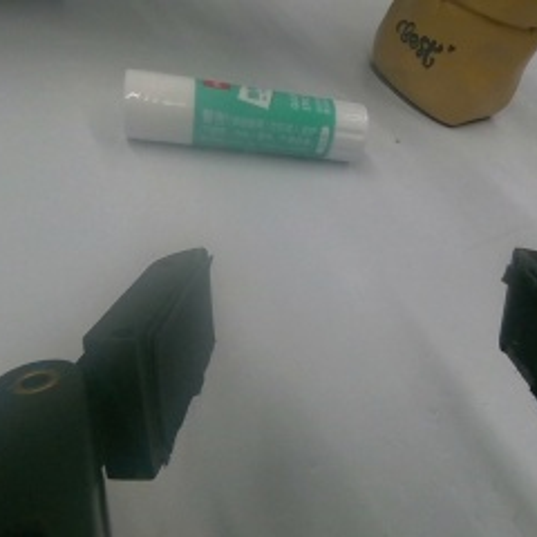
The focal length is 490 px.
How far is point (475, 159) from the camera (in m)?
0.253
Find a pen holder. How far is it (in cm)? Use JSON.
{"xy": [457, 45], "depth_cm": 23.7}
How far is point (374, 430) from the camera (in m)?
0.140
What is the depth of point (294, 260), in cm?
17.5
